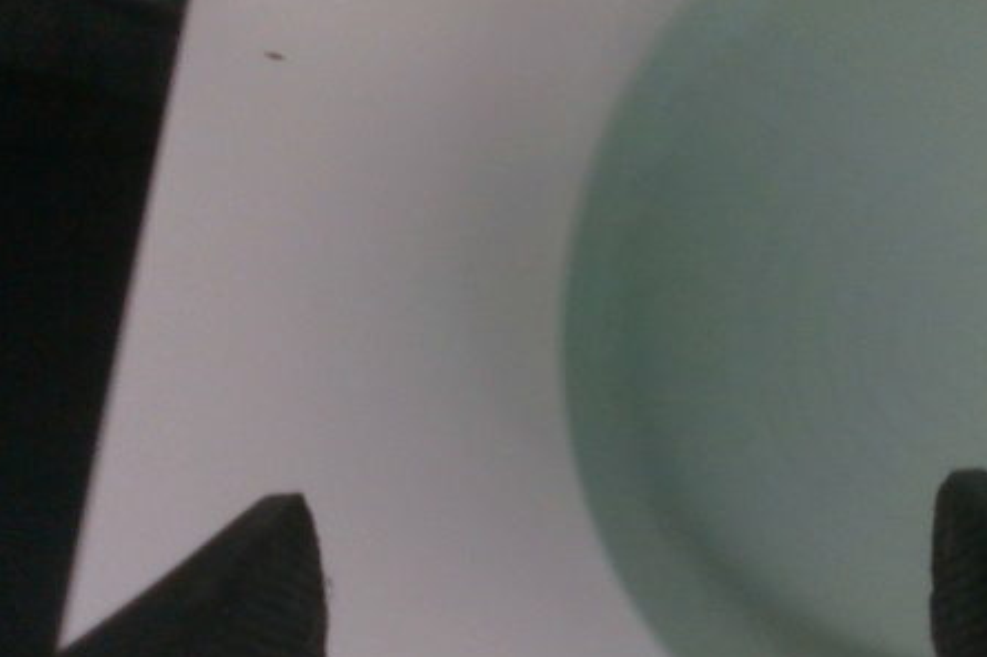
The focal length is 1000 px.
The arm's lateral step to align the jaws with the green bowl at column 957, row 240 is 0.070 metres right.
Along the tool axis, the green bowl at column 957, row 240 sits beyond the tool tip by 0.100 metres.
